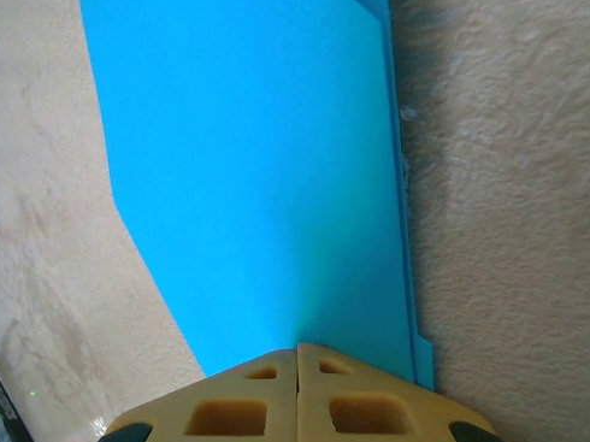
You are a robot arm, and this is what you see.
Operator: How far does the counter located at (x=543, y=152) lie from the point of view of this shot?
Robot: about 5.2 centimetres
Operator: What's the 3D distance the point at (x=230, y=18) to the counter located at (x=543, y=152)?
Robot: about 5.5 centimetres
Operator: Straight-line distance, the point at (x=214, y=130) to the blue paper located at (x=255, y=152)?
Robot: about 1.2 centimetres
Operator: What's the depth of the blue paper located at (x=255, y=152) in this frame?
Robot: about 8.7 centimetres
